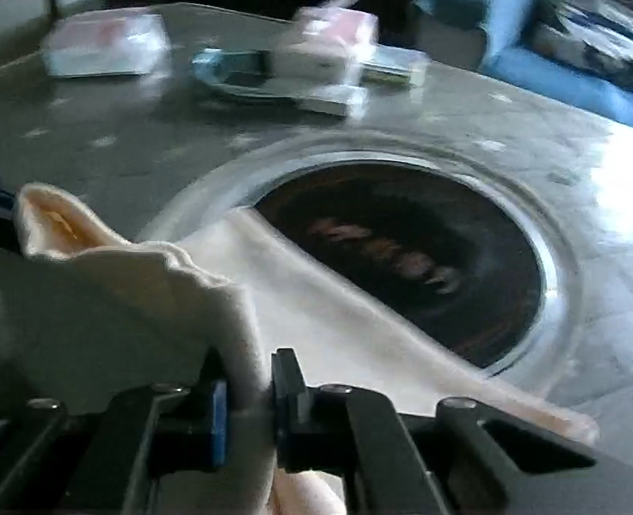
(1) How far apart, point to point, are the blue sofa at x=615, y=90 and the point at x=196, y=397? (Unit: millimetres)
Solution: Roughly 1669 mm
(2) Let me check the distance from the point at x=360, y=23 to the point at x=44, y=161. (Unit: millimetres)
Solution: Roughly 379 mm
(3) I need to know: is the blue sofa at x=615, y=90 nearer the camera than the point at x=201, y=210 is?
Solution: No
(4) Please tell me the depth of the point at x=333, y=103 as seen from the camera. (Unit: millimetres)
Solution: Roughly 541 mm
